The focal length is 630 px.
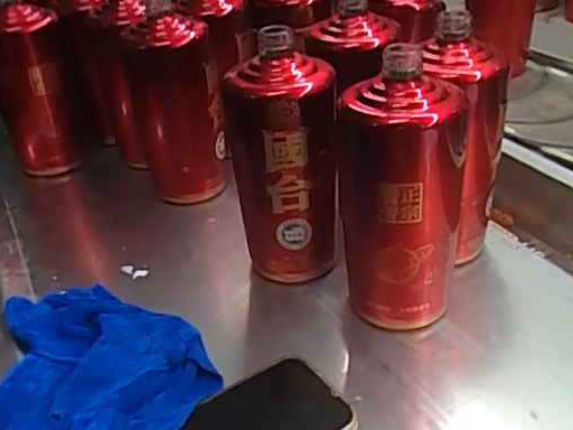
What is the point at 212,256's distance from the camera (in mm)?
553

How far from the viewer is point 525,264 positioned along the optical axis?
50.4cm

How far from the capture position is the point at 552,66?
2.368 ft

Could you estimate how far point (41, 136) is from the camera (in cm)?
69.0

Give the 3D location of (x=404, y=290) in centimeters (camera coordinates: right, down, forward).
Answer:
(8.3, 5.3, 43.5)

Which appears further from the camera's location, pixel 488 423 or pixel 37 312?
pixel 37 312

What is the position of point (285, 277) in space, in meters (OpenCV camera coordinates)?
(0.000, 0.051, 0.517)

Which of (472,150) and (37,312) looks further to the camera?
(37,312)

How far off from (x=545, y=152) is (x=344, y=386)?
31.1 centimetres

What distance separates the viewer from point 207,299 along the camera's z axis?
1.686 feet

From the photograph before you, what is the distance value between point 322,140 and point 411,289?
121 millimetres

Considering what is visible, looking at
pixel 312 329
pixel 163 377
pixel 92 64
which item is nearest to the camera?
pixel 163 377

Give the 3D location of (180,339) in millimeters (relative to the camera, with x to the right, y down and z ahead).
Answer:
(-73, 87, 439)

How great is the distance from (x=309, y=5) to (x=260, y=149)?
221 millimetres

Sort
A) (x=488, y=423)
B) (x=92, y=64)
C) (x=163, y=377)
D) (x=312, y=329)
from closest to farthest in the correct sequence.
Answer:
(x=488, y=423)
(x=163, y=377)
(x=312, y=329)
(x=92, y=64)

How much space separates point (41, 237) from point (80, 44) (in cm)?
22.0

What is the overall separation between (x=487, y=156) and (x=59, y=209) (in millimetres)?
443

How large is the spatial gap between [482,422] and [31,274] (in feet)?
1.29

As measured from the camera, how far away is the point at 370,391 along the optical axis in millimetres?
413

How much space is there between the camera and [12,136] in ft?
2.38

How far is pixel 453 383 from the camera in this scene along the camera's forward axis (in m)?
0.41

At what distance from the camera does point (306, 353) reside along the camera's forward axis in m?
0.45

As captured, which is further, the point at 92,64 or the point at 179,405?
the point at 92,64
